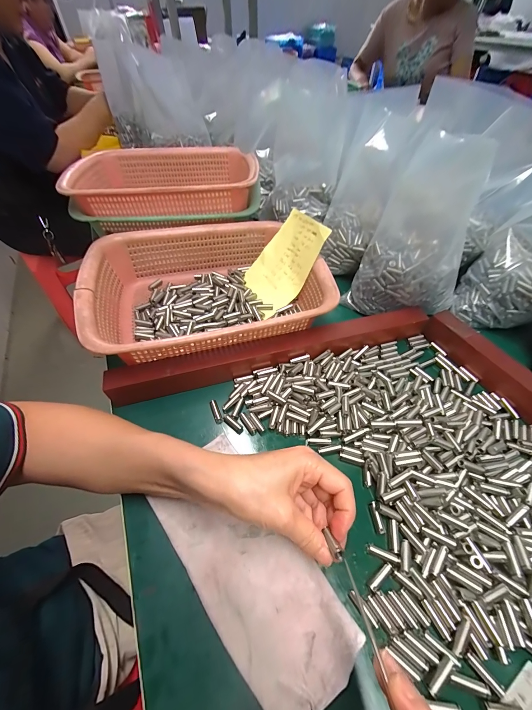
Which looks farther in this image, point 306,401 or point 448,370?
point 448,370

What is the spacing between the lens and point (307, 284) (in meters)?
0.390

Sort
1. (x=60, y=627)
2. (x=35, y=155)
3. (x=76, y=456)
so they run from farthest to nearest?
(x=35, y=155), (x=60, y=627), (x=76, y=456)

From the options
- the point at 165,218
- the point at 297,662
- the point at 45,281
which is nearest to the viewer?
the point at 297,662

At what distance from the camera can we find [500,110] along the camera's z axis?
1.112ft

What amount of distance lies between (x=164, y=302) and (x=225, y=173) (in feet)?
1.119

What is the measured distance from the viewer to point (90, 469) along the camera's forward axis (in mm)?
235

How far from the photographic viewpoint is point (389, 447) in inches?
10.92

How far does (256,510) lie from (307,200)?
1.519ft

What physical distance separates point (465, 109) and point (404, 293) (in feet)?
0.856

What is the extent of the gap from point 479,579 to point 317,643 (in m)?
0.134

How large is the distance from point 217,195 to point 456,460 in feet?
1.474

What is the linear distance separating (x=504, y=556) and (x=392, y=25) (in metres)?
1.610

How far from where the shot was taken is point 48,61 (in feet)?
3.533

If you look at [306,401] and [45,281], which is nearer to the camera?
[306,401]

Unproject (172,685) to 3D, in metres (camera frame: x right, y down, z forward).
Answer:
(-0.064, 0.224, 0.187)

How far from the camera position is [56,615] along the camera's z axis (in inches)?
11.15

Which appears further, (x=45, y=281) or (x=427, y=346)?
(x=45, y=281)

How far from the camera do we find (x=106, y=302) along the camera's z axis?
339 millimetres

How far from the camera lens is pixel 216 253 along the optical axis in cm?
44.1

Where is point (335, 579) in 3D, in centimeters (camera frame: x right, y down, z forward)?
(5.6, 18.1, 22.3)

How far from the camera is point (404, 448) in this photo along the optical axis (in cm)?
27.4

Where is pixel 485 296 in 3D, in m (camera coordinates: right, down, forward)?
(0.297, -0.078, 0.373)
